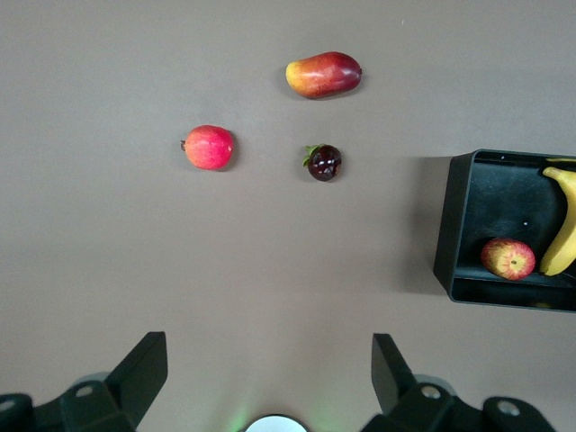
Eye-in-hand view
Q1. Find the distance between the box at (x=447, y=225) and the camera. (in inches) No need to be exact.
A1. 24

Q2. From this vantage point, how far off is the apple at (x=508, y=258) (inches)? No need to be exact.
A2. 23

Q3. How far off is the banana at (x=562, y=234) from whoever took this picture (inches)? No need to be exact.
A3. 24

